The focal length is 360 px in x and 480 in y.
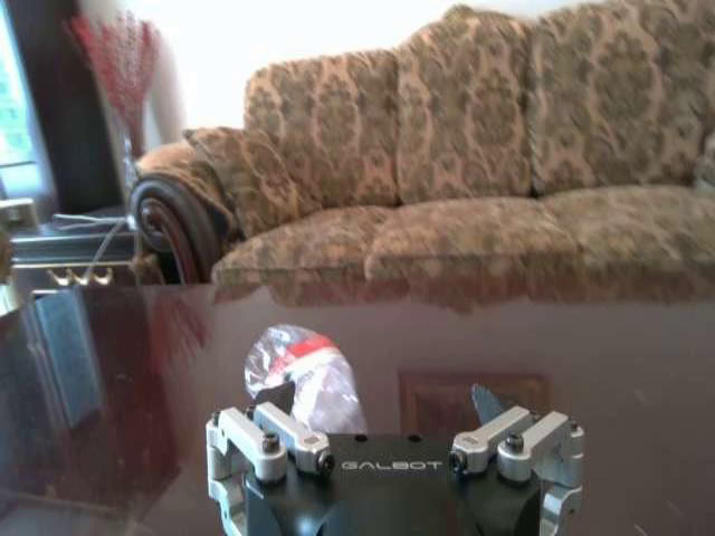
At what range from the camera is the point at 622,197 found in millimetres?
1137

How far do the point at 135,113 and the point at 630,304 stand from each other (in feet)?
7.707

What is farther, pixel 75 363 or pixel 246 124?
pixel 246 124

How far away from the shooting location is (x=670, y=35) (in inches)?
48.27

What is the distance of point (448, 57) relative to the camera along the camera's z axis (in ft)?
4.766

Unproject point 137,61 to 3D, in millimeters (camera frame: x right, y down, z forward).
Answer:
(-1263, -902, 2055)

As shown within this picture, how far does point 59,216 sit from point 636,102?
253.3cm

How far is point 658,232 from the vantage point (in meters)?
0.855

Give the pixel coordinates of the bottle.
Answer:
[299, 374]

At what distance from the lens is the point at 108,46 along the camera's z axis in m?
1.969

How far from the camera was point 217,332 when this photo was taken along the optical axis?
55.0 centimetres

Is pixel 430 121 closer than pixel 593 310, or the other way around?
pixel 593 310

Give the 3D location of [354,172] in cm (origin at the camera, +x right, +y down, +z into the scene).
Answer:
(-2.3, -32.5, 156.3)

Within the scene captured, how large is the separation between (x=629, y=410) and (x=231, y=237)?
1190mm

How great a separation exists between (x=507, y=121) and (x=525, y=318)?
1104mm

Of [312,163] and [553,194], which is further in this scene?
[312,163]

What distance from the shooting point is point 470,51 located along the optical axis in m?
1.429

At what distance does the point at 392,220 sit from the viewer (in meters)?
1.276
